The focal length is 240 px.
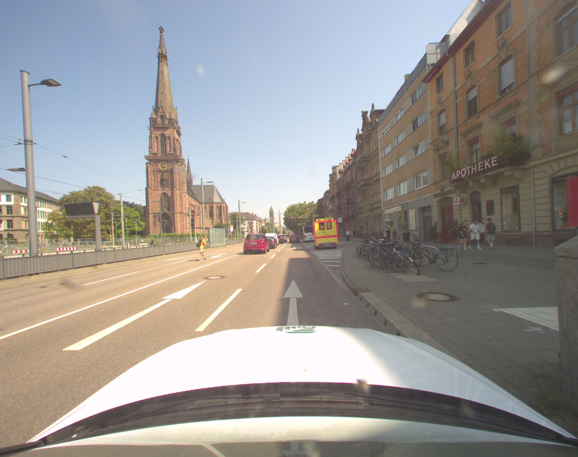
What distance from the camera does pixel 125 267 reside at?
14.9 m

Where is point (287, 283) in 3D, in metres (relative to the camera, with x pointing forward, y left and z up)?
(7.63, 0.05, -1.71)

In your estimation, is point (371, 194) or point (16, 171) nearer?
point (16, 171)

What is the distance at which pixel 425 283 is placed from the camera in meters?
6.31

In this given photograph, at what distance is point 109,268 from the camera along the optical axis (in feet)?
46.0

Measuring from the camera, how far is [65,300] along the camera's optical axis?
6.41 m

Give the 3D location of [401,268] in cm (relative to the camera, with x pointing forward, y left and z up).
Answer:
(885, -412, -144)

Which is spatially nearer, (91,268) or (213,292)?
(213,292)

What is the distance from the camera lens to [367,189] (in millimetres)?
41189

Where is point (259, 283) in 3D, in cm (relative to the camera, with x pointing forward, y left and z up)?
(760, 92, -171)

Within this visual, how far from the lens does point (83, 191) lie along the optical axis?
75.3 m

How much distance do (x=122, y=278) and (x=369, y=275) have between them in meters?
9.58

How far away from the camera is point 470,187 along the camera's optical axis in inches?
703

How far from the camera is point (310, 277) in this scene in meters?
8.54

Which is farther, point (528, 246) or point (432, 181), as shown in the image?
point (432, 181)

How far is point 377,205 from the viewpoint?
38253mm

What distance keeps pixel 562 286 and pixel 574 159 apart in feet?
48.8

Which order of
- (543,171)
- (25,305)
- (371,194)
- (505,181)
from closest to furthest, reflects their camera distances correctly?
(25,305), (543,171), (505,181), (371,194)

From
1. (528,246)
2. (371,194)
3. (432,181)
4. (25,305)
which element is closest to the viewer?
(25,305)

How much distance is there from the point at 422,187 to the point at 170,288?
2554 centimetres

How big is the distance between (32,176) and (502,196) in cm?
2499

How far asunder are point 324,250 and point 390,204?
56.3 feet

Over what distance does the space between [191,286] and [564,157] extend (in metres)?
17.4
